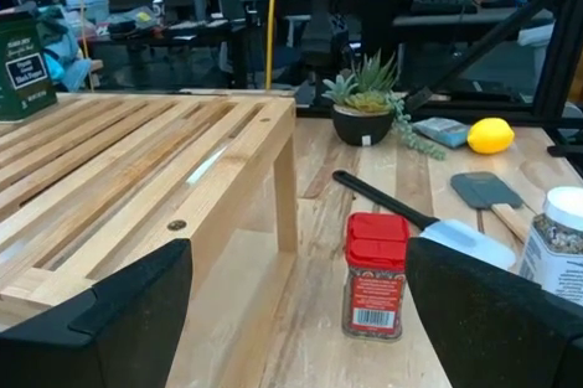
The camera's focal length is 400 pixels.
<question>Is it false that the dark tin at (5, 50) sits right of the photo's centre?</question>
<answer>yes</answer>
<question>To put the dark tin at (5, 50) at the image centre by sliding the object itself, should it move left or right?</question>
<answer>right</answer>
